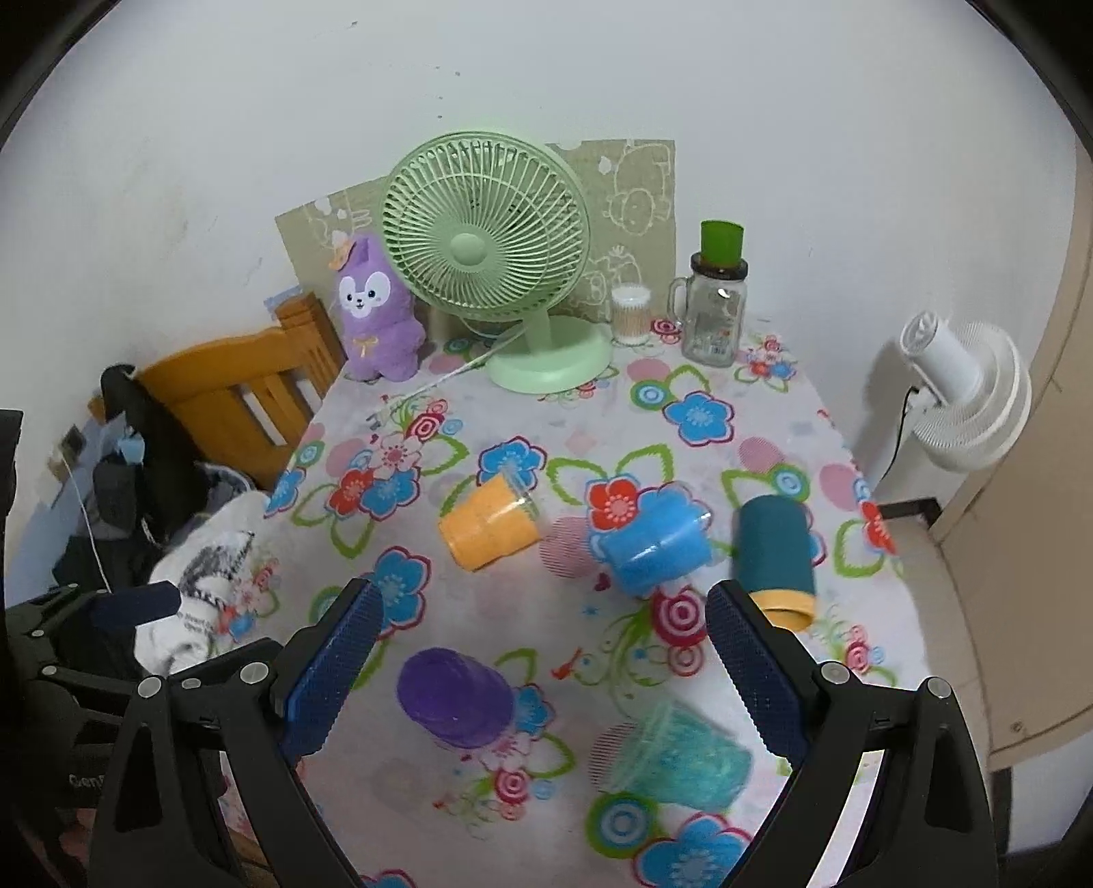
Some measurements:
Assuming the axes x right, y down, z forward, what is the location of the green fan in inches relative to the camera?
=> [-2.1, -8.6, 12.9]
